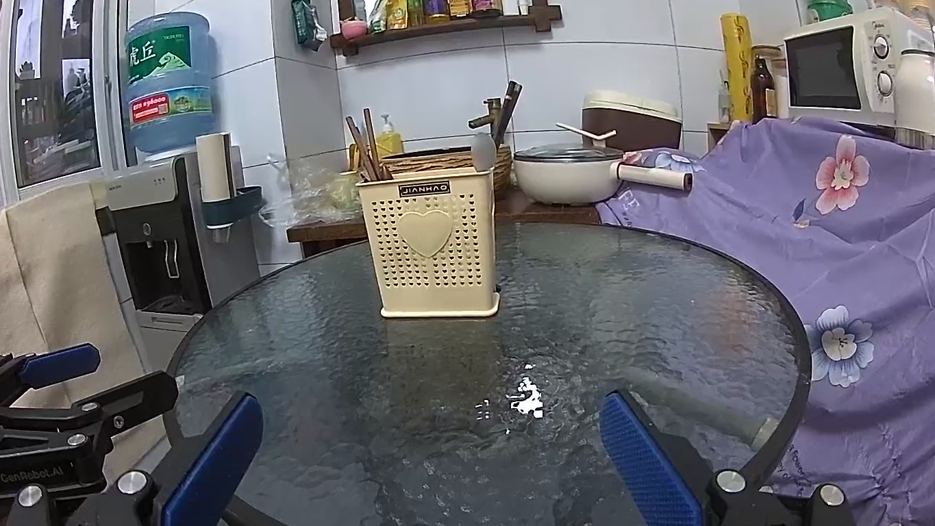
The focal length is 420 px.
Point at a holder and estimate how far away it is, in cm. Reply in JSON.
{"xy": [431, 222], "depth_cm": 43.6}
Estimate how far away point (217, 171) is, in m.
0.92
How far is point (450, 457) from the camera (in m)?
0.26
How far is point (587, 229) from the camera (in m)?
0.77
